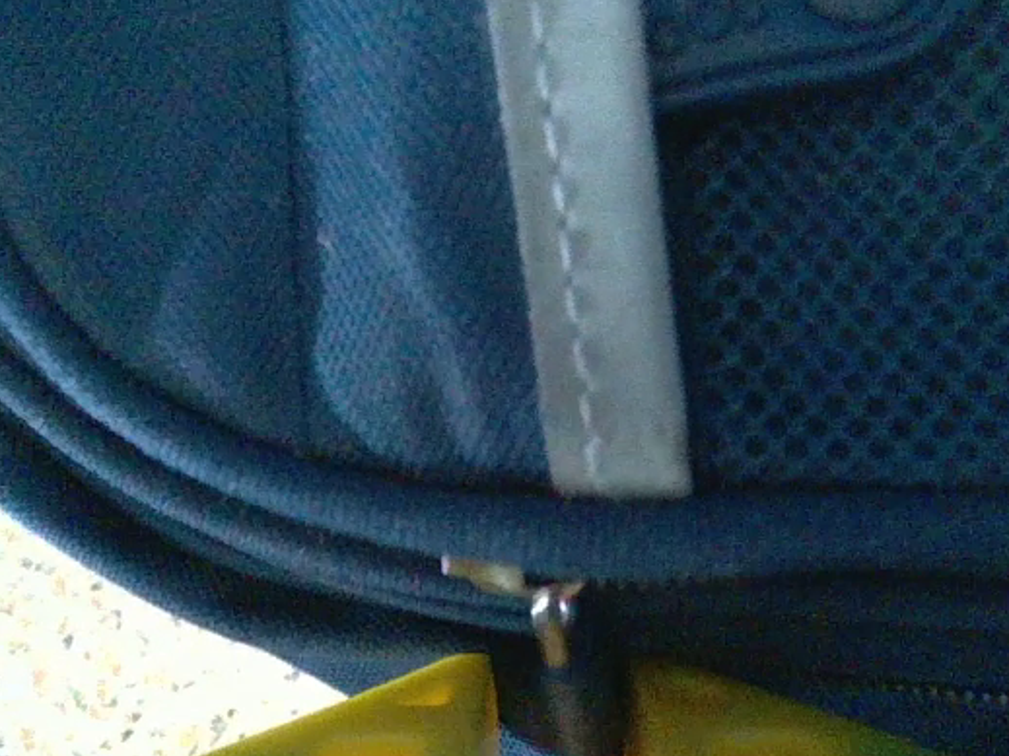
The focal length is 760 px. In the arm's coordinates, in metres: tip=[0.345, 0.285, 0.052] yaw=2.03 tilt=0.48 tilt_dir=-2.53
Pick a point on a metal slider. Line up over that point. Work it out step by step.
Metal slider: at (553, 611)
Where the gripper would land: (562, 694)
Offset right in the picture ≈ 0.001 m
Offset up in the picture ≈ 0.016 m
Picture right, in the arm's axes = (cos(yaw), sin(yaw)) = (cos(2.03), sin(2.03)) = (-0.443, 0.896)
Picture up, in the arm's axes = (-sin(yaw), cos(yaw)) = (-0.896, -0.443)
Move = offset right × picture right + offset up × picture up = 0.001 × (-0.443, 0.896) + 0.016 × (-0.896, -0.443) = (-0.015, -0.006) m
New position = tip + move = (0.345, 0.285) + (-0.015, -0.006) = (0.330, 0.279) m
Distance to move = √((-0.015)² + (-0.006)²) = 0.016 m
Lined up to begin with (within 0.02 m)? 0.016 < 0.02, so yes
